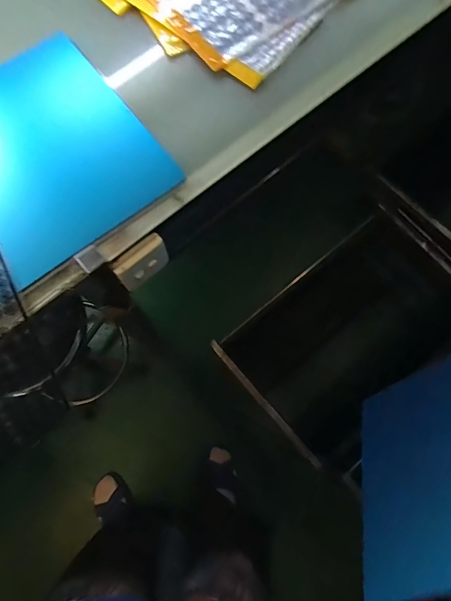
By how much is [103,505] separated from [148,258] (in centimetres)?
92.0

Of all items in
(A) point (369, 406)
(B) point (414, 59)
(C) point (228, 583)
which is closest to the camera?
(C) point (228, 583)

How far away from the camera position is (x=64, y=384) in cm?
119.5

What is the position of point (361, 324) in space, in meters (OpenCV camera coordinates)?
(0.450, 0.081, 1.273)

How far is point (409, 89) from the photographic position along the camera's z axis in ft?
4.26

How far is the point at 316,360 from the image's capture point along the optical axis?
1.31 m

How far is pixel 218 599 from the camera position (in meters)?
0.48

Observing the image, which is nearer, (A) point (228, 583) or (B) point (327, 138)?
(A) point (228, 583)

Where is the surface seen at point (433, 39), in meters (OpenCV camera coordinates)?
(0.641, -0.803, 1.219)

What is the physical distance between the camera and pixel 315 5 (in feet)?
2.11

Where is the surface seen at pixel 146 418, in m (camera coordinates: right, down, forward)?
(-0.288, 0.429, 1.338)

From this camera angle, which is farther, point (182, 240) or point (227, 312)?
point (227, 312)

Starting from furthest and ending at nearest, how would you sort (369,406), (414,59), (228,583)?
(414,59)
(369,406)
(228,583)

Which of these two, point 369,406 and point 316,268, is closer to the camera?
point 369,406

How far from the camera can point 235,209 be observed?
4.474 feet

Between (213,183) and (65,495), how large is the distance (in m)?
1.18

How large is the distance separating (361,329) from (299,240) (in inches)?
16.85

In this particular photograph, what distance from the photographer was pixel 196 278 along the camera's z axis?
4.545ft

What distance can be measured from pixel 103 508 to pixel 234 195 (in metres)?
1.02

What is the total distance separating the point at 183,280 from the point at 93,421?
0.59 metres

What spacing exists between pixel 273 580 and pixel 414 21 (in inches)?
52.40

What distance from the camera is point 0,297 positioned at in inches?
19.25

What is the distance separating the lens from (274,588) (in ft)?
3.39
